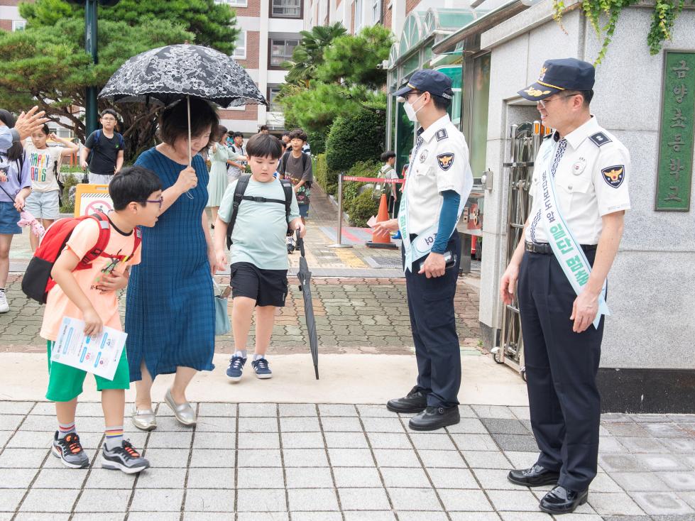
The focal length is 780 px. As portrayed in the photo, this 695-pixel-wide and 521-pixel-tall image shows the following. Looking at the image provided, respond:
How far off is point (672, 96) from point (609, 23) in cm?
61

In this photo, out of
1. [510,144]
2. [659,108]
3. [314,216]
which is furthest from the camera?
[314,216]

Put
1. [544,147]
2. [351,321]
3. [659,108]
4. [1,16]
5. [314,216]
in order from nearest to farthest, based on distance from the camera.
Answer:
[544,147] < [659,108] < [351,321] < [314,216] < [1,16]

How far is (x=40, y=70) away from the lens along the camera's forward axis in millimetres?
19757

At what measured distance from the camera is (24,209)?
280 inches

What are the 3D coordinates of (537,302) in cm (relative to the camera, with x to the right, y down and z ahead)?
(87, 19, 360)

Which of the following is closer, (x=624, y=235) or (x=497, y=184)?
(x=624, y=235)

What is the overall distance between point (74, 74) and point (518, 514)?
19.2 m

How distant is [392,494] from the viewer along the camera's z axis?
361cm

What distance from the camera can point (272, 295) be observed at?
17.3 feet

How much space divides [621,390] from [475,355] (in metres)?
1.40

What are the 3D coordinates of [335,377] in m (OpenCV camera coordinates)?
(-0.08, 0.81, 5.39)

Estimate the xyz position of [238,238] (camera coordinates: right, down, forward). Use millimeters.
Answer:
(-730, -145, 5228)

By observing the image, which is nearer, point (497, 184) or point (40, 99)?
point (497, 184)

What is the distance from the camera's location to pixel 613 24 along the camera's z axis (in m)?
4.61

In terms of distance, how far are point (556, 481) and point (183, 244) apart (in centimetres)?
226

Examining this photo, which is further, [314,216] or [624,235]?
[314,216]

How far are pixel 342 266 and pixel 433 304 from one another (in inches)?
231

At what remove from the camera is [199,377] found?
17.4 feet

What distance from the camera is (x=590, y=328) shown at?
138 inches

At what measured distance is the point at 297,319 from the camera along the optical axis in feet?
24.0

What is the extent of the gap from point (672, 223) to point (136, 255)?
10.5 feet

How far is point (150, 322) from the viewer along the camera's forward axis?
4.20 metres
